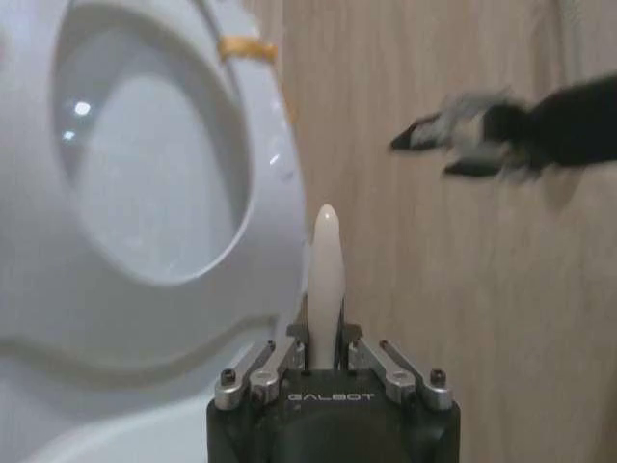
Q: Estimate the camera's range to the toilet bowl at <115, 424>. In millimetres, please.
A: Measured from the camera, the toilet bowl at <115, 424> is 305 mm away.
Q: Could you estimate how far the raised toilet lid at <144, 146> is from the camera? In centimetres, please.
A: Along the camera's viewing axis, the raised toilet lid at <144, 146> is 40 cm out.
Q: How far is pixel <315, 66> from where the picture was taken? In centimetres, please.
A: The range from the camera to pixel <315, 66> is 85 cm.
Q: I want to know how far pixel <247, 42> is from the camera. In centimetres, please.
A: The range from the camera to pixel <247, 42> is 44 cm.
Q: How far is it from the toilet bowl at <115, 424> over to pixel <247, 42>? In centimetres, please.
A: The distance from the toilet bowl at <115, 424> to pixel <247, 42> is 38 cm.
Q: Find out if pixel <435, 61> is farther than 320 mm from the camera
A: yes
